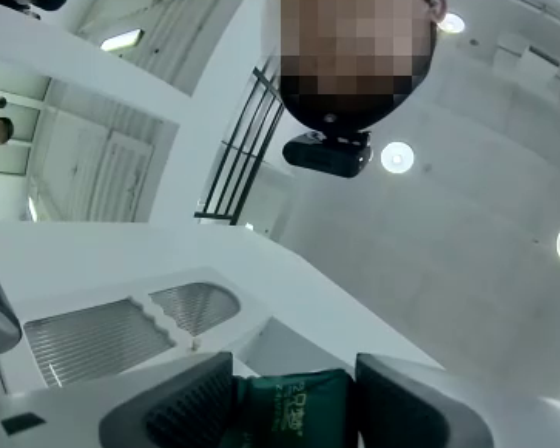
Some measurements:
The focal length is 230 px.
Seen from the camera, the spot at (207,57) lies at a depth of five feet.
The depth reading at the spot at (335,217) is thirteen feet.
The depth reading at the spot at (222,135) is seven feet.
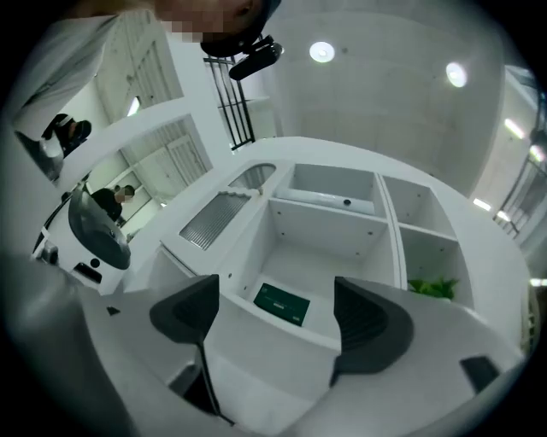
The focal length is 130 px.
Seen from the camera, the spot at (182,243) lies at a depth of one foot.
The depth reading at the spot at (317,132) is ten feet.
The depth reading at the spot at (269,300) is one foot.
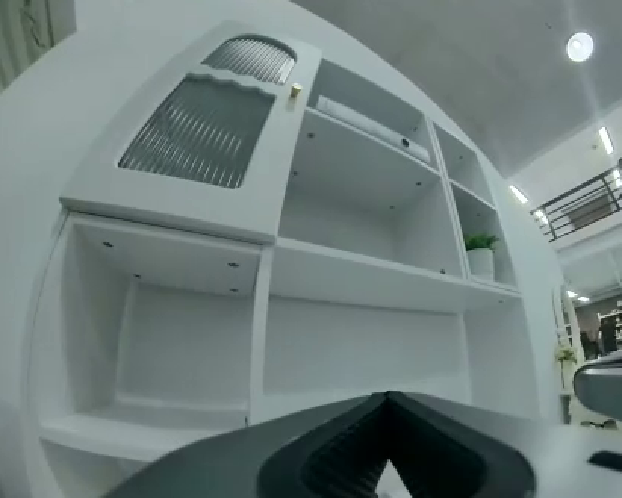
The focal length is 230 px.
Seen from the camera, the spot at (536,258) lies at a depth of four feet.
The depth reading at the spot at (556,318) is three feet.
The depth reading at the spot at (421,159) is two feet.
